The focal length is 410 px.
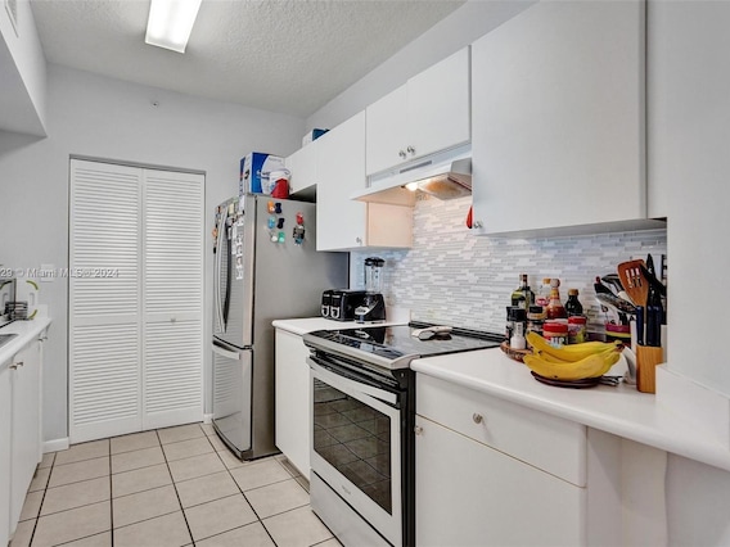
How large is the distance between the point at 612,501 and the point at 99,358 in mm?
3210

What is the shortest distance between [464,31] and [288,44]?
3.54 feet

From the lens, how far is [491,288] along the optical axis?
2008 mm

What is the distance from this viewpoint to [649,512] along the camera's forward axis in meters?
0.95

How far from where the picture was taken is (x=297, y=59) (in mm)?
2709

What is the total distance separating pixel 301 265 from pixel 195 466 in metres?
1.44

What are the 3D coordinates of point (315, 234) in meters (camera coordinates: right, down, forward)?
(-0.35, -0.28, 2.91)

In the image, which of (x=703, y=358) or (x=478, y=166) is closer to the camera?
(x=703, y=358)

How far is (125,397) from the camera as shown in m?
3.04

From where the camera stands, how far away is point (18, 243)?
106 inches

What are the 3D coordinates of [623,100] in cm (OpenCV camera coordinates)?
(72, -48, 113)

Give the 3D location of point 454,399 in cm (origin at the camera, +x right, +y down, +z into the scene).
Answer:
(28, 40, 129)

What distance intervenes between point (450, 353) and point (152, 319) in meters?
2.50

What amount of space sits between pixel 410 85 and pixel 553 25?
0.73m

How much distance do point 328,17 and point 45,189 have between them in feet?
7.21

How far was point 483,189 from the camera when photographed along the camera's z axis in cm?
157

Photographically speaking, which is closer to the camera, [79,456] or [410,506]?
[410,506]

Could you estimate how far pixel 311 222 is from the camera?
9.51 ft

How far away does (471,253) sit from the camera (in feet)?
6.94

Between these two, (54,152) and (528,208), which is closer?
(528,208)

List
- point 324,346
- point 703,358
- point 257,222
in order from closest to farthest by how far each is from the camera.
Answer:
point 703,358, point 324,346, point 257,222

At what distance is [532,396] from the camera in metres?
1.03

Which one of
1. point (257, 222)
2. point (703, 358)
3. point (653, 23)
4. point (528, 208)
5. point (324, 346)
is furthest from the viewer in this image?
point (257, 222)
